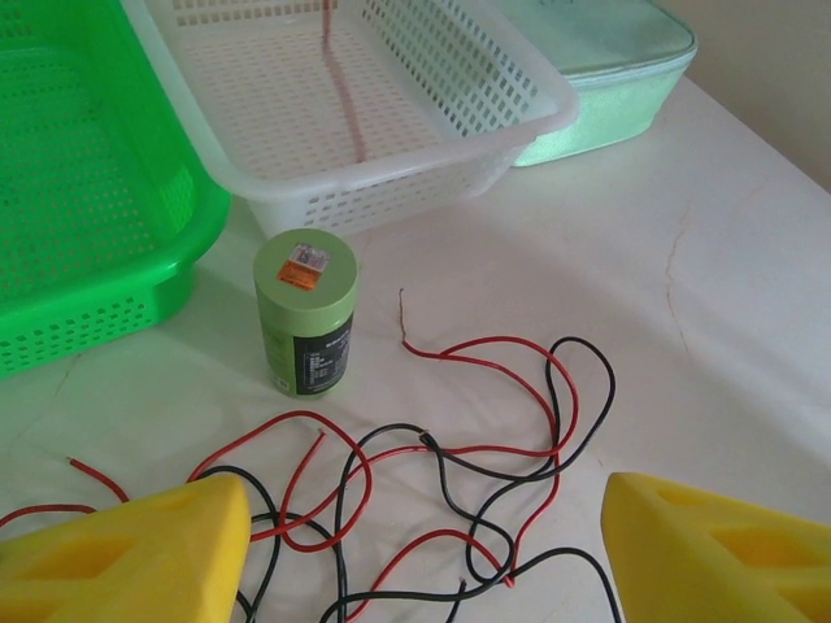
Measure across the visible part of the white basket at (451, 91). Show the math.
True span ≈ 25.5 cm
Edges: (179, 117), (574, 117)
Span in pixels = 574 - 179 = 395 px
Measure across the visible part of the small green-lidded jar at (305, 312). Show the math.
True span ≈ 4.4 cm
Edges: (260, 312), (352, 312)
Span in pixels = 352 - 260 = 92 px
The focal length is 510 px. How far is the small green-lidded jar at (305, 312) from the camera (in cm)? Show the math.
Distance from the camera = focal length · true span / span in pixels = 510 · 4.4 / 92 = 24.4 cm
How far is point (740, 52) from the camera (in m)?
0.619
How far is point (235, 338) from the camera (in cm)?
33.2
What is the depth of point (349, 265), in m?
0.249
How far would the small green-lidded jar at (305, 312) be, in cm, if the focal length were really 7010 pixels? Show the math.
Distance from the camera = focal length · true span / span in pixels = 7010 · 4.4 / 92 = 335.3 cm
